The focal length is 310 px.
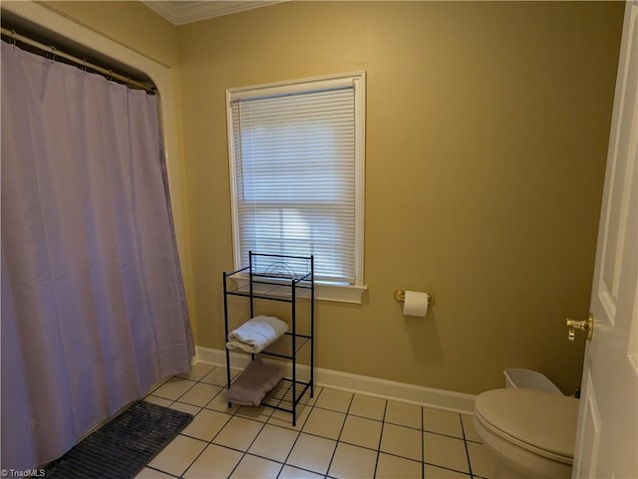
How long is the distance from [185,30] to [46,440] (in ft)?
7.80

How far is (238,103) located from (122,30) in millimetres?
686

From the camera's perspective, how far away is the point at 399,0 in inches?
64.2

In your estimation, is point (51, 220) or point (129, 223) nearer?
point (51, 220)

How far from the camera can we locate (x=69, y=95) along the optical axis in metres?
1.48

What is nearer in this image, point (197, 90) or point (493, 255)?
point (493, 255)

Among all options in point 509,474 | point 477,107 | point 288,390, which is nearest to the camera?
point 509,474

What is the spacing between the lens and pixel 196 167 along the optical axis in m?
2.15

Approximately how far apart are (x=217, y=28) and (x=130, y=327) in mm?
1881

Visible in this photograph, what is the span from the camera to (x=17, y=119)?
1.28 m

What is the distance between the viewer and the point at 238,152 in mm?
2041

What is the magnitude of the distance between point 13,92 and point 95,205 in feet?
1.78

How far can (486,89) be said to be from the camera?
5.13ft

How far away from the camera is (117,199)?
5.66 ft

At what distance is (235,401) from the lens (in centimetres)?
182

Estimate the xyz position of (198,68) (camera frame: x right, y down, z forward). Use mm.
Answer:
(-783, -1118, 2039)

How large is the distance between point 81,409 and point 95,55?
1821 mm

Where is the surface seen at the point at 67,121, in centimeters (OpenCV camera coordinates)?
(-118, -55, 147)

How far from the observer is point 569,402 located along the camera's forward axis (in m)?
1.29

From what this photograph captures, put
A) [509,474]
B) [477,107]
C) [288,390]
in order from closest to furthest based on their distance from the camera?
[509,474] → [477,107] → [288,390]

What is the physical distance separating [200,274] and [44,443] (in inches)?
45.4

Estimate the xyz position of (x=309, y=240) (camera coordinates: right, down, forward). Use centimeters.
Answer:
(-6, 1, 197)

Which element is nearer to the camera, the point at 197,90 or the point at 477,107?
the point at 477,107
